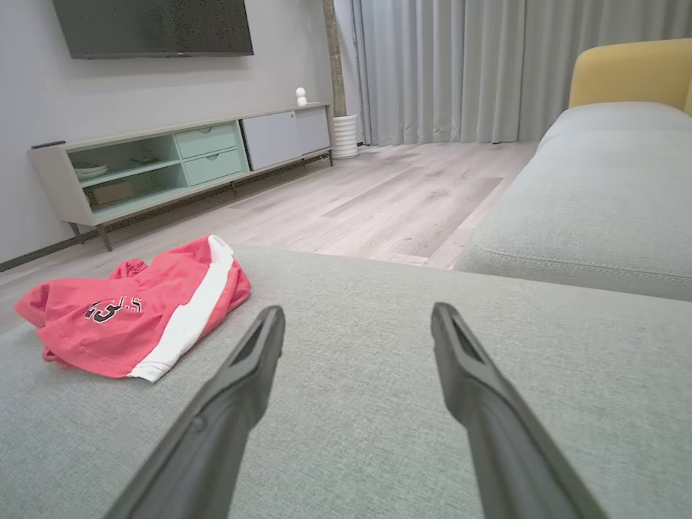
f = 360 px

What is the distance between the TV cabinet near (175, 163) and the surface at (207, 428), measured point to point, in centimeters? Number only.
224.2
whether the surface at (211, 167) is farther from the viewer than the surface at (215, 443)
yes
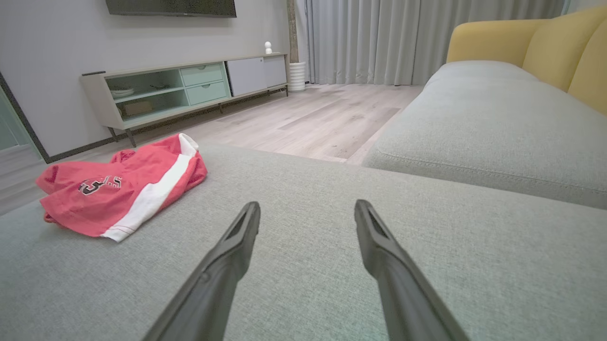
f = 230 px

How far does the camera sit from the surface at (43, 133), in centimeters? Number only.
147.8
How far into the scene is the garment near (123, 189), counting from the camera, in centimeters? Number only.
27.9
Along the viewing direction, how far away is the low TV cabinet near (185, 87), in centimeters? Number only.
188.7
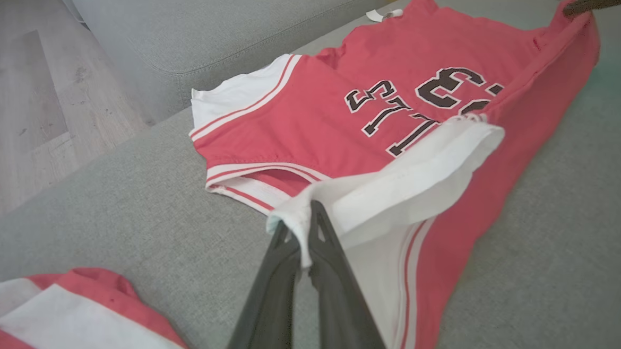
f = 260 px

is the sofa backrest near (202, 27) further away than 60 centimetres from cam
no
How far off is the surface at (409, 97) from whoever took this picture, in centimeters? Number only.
26.1
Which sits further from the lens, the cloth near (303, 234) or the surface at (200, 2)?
surface at (200, 2)
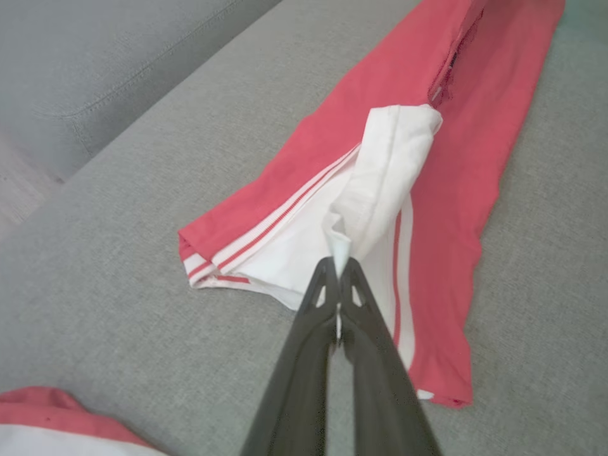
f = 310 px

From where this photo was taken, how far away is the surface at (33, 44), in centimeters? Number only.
46.0
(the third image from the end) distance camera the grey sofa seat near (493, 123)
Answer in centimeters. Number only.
49.5
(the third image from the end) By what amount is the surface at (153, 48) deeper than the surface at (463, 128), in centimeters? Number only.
141.7
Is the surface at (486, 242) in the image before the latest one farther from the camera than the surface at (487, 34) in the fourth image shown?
no
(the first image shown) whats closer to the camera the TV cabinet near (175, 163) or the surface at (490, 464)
surface at (490, 464)
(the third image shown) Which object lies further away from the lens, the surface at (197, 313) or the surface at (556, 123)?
surface at (556, 123)
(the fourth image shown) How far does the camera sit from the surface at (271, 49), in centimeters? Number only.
33.4
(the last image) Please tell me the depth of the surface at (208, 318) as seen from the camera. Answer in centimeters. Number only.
19.6
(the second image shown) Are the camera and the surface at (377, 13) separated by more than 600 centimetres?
no
